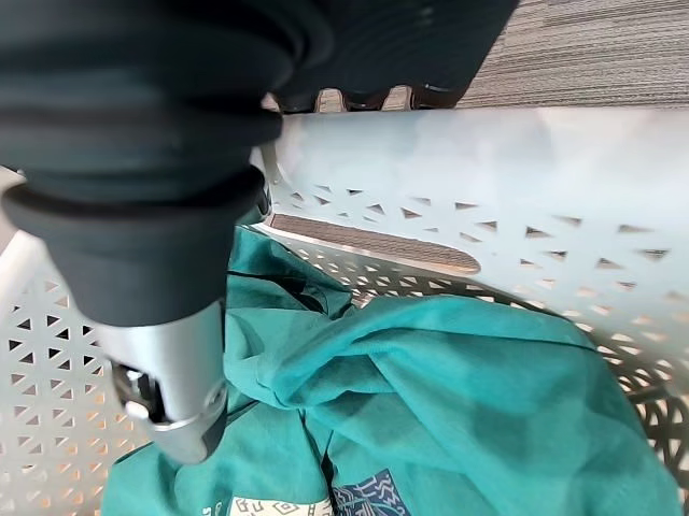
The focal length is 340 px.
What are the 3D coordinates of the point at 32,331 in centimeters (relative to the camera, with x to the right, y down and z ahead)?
(-15.1, 3.1, 17.5)

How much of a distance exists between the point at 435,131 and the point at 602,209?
44 mm

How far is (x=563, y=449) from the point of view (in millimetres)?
111

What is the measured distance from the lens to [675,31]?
59.9 centimetres

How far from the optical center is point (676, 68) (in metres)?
0.578

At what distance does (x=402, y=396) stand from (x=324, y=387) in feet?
0.102

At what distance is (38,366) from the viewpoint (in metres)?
0.180

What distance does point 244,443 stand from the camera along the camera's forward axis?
0.543 feet

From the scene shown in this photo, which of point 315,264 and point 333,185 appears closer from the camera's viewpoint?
point 333,185

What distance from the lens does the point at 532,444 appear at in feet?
0.373

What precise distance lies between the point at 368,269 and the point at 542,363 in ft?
0.273

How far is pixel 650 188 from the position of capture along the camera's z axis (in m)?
0.072

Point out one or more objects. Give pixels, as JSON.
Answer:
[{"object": "teal cloth", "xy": [451, 409]}]

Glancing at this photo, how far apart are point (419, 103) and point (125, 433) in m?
0.253

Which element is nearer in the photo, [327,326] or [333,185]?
[333,185]

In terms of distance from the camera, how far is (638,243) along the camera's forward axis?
0.080 meters

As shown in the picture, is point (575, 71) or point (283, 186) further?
point (575, 71)

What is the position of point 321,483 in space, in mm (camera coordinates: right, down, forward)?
(-3, 90, 144)
